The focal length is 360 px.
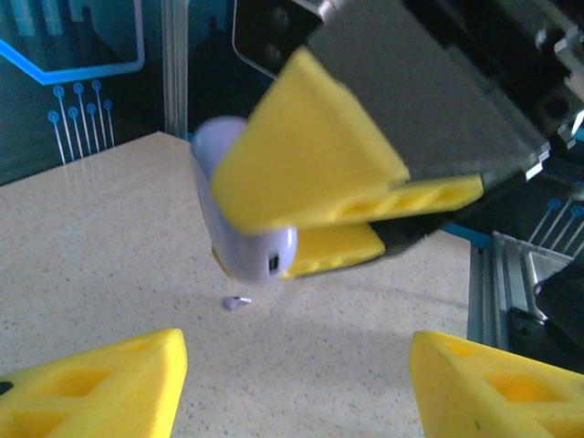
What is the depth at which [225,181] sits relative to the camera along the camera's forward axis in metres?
0.079

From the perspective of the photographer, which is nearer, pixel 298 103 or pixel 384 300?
pixel 298 103

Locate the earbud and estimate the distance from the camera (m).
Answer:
[237,302], 0.423 m

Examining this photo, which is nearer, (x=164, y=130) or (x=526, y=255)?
(x=526, y=255)

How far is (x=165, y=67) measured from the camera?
2.531 ft

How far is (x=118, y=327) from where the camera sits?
0.374 metres

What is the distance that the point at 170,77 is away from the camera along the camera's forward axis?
30.74 inches

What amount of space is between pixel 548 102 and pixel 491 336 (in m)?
0.454

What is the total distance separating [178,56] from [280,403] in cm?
71.9

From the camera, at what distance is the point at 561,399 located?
0.204ft

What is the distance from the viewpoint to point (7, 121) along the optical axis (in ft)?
1.754

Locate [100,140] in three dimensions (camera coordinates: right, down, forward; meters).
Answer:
(-0.377, -0.153, 0.695)

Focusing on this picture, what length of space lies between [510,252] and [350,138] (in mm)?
663

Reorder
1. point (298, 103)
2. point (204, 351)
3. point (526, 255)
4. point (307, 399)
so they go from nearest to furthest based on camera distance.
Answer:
1. point (298, 103)
2. point (307, 399)
3. point (204, 351)
4. point (526, 255)

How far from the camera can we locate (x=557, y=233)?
615 millimetres

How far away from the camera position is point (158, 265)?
459mm

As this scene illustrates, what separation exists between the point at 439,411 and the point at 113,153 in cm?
75.2

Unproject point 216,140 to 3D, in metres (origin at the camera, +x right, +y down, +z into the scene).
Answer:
(-0.019, -0.020, 0.092)
